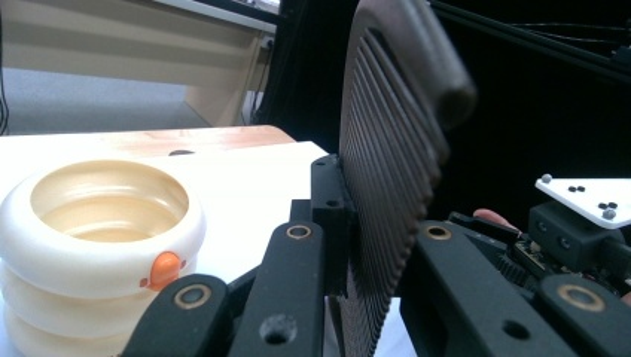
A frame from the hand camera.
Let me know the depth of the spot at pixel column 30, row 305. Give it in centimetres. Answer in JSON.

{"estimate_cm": 16.5}

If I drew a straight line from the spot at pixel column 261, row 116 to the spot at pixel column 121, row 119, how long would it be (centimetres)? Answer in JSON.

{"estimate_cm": 82.8}

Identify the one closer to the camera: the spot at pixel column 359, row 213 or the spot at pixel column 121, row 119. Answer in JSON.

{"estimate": "spot at pixel column 359, row 213"}

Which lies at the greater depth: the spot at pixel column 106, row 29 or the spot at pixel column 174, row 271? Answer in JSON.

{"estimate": "spot at pixel column 106, row 29"}

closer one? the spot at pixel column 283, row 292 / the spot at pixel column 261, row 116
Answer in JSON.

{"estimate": "spot at pixel column 283, row 292"}

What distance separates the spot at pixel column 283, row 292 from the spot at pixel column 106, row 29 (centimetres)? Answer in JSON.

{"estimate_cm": 159.7}

